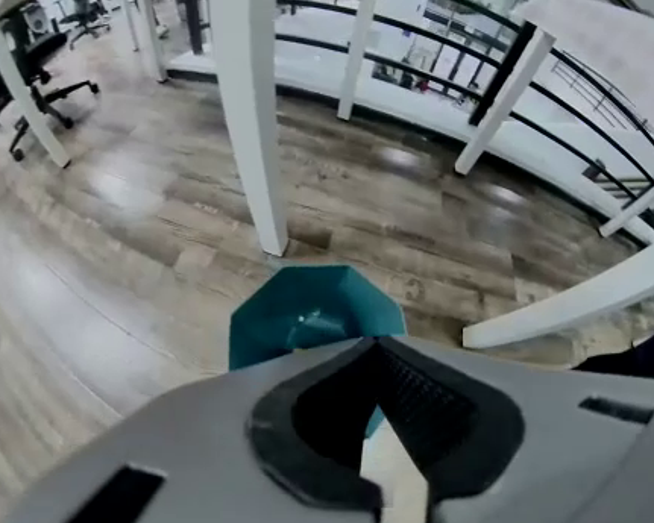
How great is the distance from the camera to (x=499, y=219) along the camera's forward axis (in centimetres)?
76.0

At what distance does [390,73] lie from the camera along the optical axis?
0.842 metres

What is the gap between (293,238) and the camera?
0.665 meters

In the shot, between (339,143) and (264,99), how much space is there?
2.231ft

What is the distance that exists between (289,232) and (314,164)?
0.301 metres

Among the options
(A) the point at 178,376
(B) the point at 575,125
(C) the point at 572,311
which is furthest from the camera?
(B) the point at 575,125

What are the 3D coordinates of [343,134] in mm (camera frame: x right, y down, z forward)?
(57, -538, 878)

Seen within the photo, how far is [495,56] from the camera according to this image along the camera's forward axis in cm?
55.2

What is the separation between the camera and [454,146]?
92.3cm

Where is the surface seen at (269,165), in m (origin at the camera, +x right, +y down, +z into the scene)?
(-0.095, -0.148, 0.345)

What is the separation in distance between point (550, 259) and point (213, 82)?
187.3 cm

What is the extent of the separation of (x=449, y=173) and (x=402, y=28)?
0.670 metres

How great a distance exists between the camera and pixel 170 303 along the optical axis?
57.0 cm

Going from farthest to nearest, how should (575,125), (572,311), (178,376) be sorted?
(575,125), (178,376), (572,311)

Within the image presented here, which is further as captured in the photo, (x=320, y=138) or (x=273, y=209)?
(x=320, y=138)

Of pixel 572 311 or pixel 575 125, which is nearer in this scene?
pixel 572 311

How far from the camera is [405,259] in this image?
2.173 feet

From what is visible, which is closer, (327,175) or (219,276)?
(219,276)

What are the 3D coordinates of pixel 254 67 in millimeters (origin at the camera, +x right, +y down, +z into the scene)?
(-89, -204, 196)

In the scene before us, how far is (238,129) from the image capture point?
279 millimetres

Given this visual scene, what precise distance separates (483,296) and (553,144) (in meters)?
1.011

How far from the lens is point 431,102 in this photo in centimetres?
91.3

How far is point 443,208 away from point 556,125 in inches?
32.72
